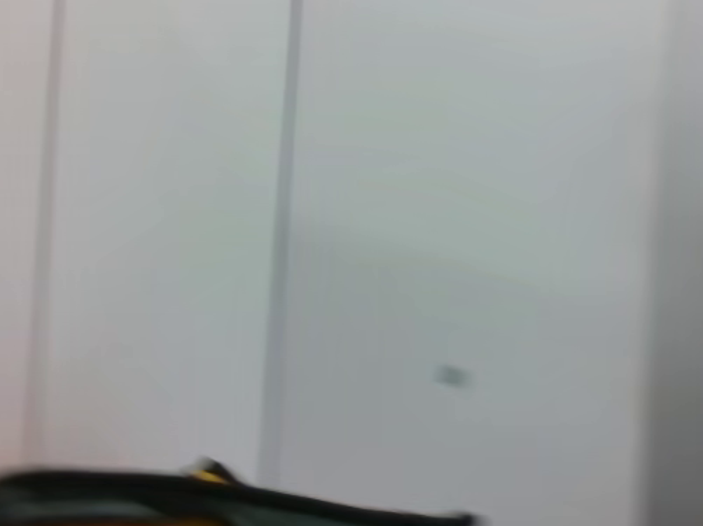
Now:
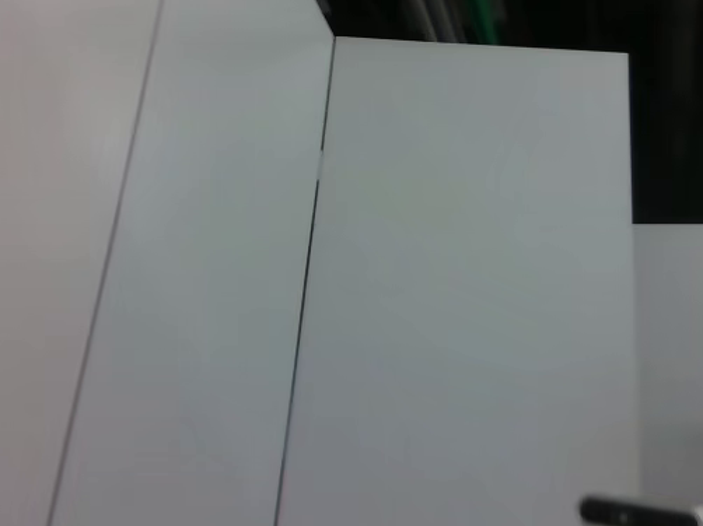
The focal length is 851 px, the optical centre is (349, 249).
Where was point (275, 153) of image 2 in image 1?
out of view
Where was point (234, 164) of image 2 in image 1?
out of view
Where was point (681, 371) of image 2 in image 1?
[702, 34]
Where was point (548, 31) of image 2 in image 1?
out of view
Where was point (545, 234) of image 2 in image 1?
out of view
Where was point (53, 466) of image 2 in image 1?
[37, 145]
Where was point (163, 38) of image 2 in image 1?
out of view
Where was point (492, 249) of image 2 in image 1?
out of view
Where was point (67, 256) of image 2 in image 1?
out of view
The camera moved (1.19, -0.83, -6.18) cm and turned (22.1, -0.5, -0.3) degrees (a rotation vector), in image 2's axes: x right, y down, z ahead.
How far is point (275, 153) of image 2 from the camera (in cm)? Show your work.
In image 1: out of view, so can't triangulate
Estimated depth ≈ 94.8 cm
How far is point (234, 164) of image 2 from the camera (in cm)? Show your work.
In image 1: out of view, so can't triangulate
Estimated depth ≈ 83.9 cm
